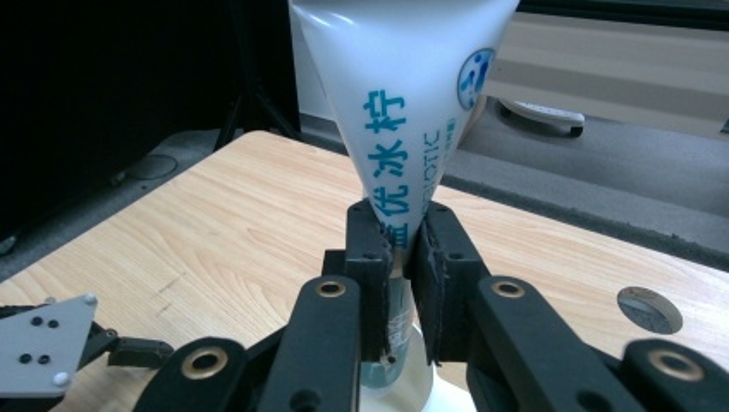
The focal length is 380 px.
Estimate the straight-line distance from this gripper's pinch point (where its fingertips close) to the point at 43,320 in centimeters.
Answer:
19.6

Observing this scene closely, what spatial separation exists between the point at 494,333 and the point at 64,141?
1.49 m

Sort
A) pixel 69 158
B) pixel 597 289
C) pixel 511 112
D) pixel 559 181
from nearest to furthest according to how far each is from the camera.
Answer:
pixel 597 289, pixel 69 158, pixel 559 181, pixel 511 112

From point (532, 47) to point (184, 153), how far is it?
1.45 metres

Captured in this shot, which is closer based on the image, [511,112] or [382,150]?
[382,150]

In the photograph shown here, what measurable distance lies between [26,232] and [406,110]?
1.72 meters

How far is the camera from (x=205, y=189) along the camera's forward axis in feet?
1.58

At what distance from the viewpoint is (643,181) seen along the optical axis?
4.890 feet

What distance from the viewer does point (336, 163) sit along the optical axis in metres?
0.52

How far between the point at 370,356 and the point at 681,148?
2171mm

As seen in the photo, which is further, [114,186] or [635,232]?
[114,186]

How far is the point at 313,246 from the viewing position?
0.40 m

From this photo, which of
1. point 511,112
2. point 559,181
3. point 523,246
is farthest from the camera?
point 511,112

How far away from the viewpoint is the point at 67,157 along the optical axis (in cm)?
120.0

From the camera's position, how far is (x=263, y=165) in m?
0.52

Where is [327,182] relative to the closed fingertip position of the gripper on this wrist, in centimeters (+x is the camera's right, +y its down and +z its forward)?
(-5.6, -3.6, 37.7)

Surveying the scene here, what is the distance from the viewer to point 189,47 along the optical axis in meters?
1.41

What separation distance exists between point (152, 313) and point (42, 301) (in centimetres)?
11.4

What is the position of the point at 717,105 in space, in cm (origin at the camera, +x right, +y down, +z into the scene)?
(100.8, -28.6, 105.9)

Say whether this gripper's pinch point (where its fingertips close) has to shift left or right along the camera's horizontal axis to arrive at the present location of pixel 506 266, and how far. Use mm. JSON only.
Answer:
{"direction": "right", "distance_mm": 134}

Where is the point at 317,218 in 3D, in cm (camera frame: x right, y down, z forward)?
(-5.4, 1.5, 43.3)

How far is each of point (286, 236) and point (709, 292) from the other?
0.42 m

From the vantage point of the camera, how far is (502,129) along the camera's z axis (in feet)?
6.00

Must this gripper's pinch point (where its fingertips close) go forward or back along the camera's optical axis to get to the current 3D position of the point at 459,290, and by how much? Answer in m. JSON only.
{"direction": "back", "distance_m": 0.036}

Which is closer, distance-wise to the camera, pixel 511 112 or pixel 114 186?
pixel 114 186

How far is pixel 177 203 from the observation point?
18.12 inches

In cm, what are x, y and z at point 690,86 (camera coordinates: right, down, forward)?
(93.7, -34.2, 106.6)
